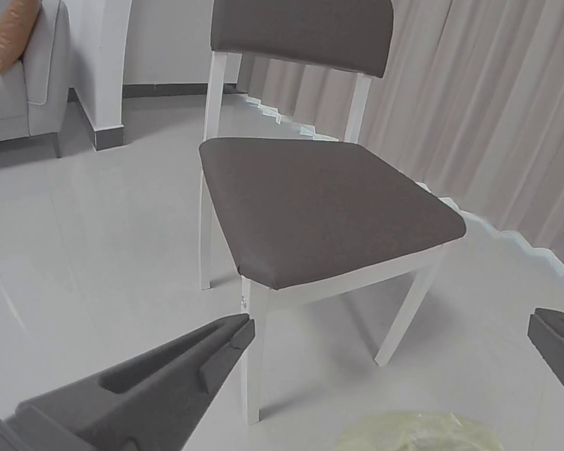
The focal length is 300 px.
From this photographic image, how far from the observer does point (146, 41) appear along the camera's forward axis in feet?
5.86

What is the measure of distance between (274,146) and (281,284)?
318 mm

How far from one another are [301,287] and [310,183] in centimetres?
17.1

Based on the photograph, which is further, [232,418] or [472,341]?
[472,341]

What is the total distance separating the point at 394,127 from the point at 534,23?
90.7cm

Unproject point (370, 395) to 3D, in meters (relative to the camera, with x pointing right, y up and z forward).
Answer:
(0.175, -0.393, 0.634)

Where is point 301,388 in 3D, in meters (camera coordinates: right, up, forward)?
(0.025, -0.358, 0.647)

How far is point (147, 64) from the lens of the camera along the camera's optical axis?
1896 mm

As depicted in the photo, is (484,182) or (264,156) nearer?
(264,156)

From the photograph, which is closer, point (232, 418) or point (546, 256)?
point (232, 418)

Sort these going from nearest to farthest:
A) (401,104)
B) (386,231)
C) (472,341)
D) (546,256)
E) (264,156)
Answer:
1. (386,231)
2. (264,156)
3. (472,341)
4. (546,256)
5. (401,104)

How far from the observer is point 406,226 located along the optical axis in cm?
40.2

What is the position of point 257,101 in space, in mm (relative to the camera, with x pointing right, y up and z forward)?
(-229, 950, 2287)

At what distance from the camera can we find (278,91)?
2070 millimetres

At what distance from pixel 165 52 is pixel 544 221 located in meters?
2.53

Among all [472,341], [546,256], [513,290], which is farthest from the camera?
[546,256]

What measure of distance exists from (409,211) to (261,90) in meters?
2.06

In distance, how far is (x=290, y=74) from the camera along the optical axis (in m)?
1.92

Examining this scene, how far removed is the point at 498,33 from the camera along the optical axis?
0.91 meters

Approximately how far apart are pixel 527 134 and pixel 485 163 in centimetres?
24.9

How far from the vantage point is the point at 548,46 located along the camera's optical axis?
2.615 ft

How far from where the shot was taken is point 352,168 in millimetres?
550

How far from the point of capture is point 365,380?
66.5cm
